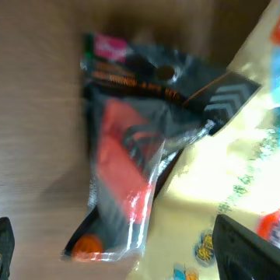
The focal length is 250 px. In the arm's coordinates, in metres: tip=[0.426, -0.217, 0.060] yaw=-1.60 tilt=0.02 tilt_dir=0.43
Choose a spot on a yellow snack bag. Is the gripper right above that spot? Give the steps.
Yellow snack bag: pixel (254, 179)
Going straight down, the gripper lands at: (113, 178)
Offset right in the image ≈ 0.072 m
Offset up in the image ≈ -0.002 m
Image right, in the arm's axes = (cos(yaw), sin(yaw)) = (cos(-1.60), sin(-1.60)) = (-0.029, -1.000)
Image up, in the arm's axes = (-sin(yaw), cos(yaw)) = (1.000, -0.029)
Move = offset right × image right + offset up × image up = 0.072 × (-0.029, -1.000) + (-0.002) × (1.000, -0.029) = (-0.004, -0.072) m
New position = tip + move = (0.426, -0.217) + (-0.004, -0.072) = (0.422, -0.289) m
Length of the move = √((-0.004)² + (-0.072)²) = 0.072 m
Lined up (within 0.02 m)? 0.072 ≥ 0.02, so no
